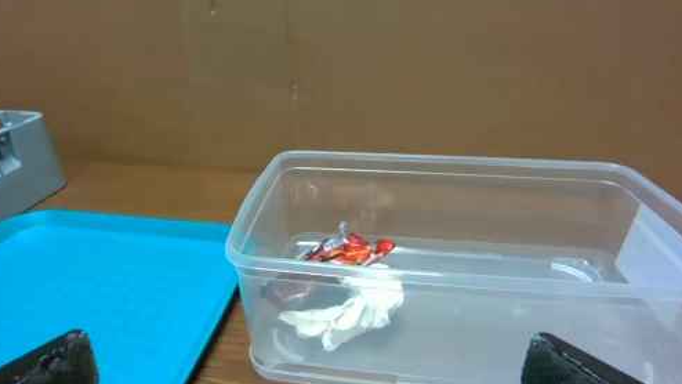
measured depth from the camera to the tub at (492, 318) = 273 mm
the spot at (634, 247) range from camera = 388 mm
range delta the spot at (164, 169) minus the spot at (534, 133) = 87 mm
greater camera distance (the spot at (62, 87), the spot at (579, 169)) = The spot at (62, 87)
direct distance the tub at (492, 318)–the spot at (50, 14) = 680 mm
